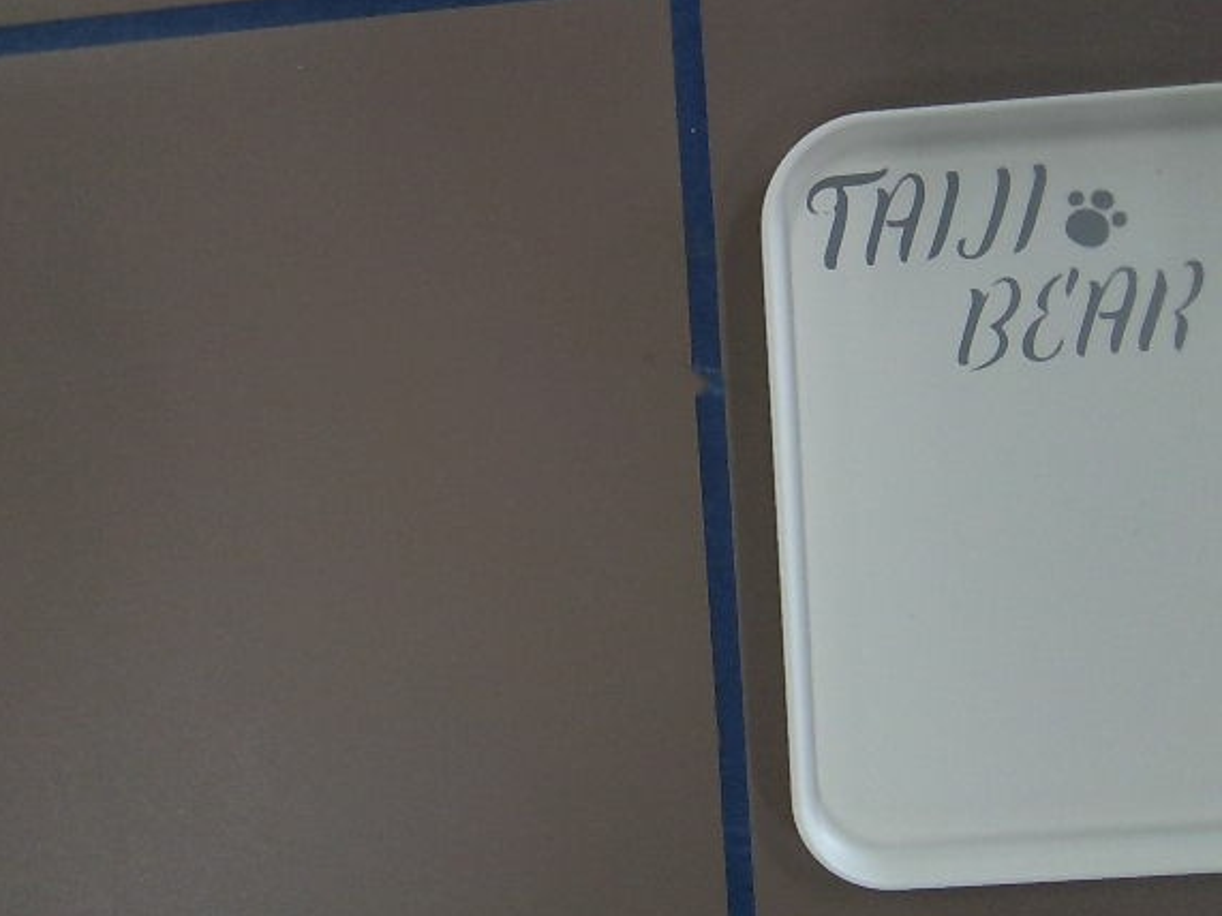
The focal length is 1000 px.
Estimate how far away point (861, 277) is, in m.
0.335
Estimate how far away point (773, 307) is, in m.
0.333
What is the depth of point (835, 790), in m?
0.357
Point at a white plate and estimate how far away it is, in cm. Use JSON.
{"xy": [1000, 422], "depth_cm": 33.9}
